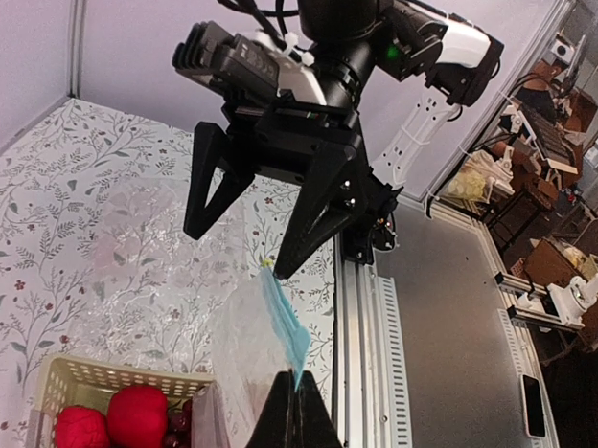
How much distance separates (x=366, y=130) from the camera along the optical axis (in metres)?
0.77

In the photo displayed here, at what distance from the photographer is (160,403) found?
27.6 cm

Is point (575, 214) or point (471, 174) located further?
point (575, 214)

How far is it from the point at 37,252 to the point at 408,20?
1.813 ft

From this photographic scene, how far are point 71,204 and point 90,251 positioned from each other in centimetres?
10.9

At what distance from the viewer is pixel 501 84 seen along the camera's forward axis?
0.64m

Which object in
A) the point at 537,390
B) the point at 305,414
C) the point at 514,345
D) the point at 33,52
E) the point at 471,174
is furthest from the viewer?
the point at 471,174

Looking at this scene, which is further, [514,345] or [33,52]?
[514,345]

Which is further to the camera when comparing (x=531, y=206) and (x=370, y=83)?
(x=531, y=206)

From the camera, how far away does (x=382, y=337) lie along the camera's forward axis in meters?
0.52

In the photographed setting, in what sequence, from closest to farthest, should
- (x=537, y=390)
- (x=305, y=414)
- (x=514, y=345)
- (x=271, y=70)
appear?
(x=305, y=414) → (x=271, y=70) → (x=537, y=390) → (x=514, y=345)

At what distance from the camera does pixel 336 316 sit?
20.63 inches

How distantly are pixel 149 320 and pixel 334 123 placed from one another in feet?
1.19

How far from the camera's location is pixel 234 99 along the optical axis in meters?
0.20

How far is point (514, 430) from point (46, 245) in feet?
2.94

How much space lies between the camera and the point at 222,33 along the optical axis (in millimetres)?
129

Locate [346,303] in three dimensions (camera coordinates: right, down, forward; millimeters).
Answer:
(81, 137, 545)

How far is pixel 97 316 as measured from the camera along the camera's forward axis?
1.207 ft

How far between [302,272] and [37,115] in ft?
2.29

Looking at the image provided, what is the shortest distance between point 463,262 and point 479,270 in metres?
0.06

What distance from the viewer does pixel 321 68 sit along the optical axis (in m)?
0.22

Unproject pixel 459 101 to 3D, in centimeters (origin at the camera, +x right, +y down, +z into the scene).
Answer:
(25.0, -18.8, 44.2)

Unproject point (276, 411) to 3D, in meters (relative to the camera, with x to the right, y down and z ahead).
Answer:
(-0.005, 0.045, 0.070)
